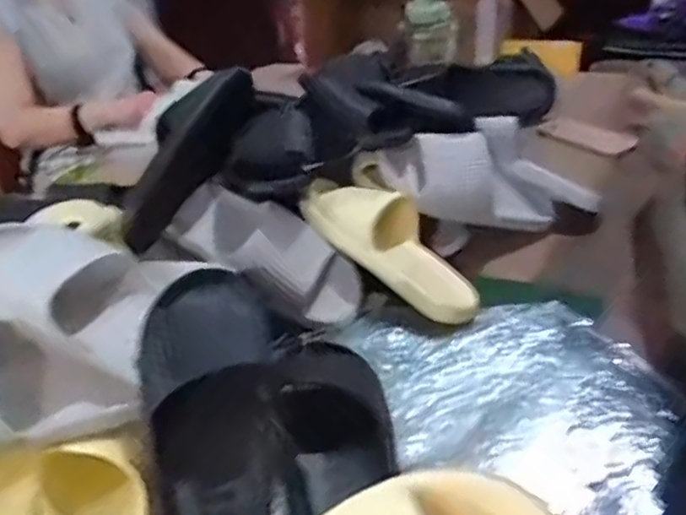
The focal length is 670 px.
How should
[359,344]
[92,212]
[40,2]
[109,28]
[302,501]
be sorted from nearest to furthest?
[302,501]
[359,344]
[92,212]
[40,2]
[109,28]

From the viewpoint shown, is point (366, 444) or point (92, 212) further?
point (92, 212)

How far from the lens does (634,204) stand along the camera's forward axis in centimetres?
118.6

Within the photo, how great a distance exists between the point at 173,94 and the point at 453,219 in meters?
0.69

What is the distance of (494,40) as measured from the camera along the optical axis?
1.58 metres

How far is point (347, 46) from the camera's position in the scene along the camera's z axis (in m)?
1.70

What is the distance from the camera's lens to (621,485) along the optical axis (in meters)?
0.53

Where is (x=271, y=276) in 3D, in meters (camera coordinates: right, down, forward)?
(-0.079, 0.021, 0.736)

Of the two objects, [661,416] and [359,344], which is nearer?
[661,416]

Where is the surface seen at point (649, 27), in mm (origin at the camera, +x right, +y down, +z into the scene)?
(1071, -804, 2333)

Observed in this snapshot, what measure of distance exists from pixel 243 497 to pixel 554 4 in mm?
2328

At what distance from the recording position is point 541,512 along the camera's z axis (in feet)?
1.00

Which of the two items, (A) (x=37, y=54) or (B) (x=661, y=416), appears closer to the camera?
(B) (x=661, y=416)

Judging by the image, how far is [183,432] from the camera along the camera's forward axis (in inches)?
20.27

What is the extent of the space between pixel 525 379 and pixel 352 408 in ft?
0.60

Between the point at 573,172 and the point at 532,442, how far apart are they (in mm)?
758

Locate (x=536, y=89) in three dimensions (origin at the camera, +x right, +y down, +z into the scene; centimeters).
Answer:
(30.9, -26.8, 106.8)

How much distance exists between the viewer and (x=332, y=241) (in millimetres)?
776

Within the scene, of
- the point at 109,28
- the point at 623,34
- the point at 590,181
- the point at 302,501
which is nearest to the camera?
the point at 302,501

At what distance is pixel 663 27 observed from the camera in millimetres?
2317

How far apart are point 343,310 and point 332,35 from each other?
1.14 meters

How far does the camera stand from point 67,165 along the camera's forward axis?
142.8 centimetres

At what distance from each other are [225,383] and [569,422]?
11.84 inches
